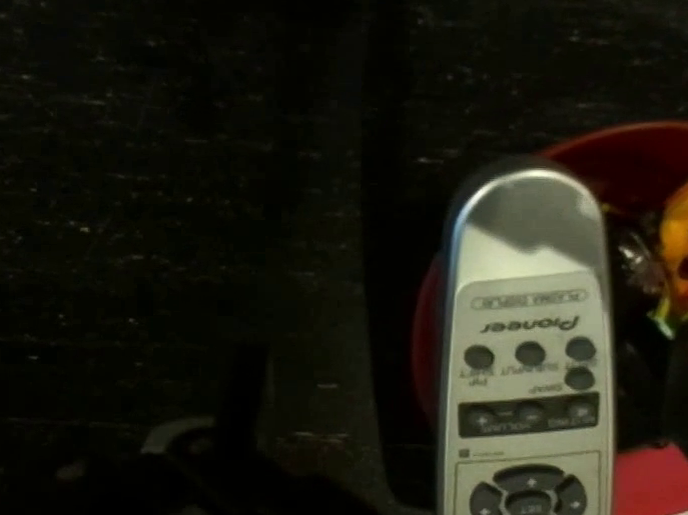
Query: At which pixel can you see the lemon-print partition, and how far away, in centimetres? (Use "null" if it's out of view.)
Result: null
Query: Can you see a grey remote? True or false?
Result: True.
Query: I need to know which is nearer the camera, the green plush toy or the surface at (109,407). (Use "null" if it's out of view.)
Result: null
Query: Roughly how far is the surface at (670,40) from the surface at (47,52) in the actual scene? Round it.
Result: I get 18 centimetres.
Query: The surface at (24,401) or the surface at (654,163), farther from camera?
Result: The more distant is the surface at (24,401).
